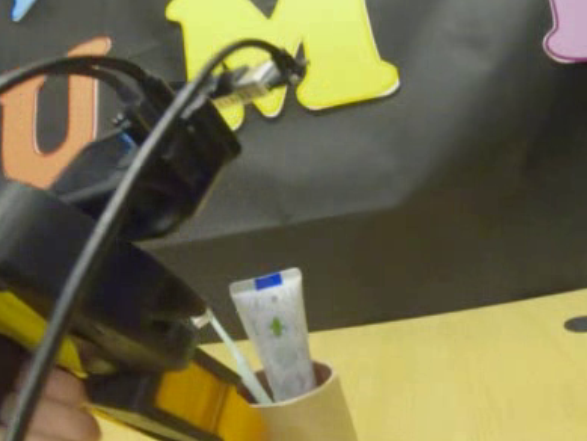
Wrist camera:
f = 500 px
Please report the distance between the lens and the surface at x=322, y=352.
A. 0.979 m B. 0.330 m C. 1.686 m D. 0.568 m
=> D. 0.568 m
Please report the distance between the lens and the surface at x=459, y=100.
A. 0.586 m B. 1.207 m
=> A. 0.586 m
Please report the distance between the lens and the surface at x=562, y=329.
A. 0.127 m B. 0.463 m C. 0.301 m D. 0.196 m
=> B. 0.463 m
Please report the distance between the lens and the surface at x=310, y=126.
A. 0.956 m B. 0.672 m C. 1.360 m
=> B. 0.672 m
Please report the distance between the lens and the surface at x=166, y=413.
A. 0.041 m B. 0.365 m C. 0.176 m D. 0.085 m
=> C. 0.176 m
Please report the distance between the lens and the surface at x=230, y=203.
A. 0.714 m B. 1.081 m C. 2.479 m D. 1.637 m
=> A. 0.714 m
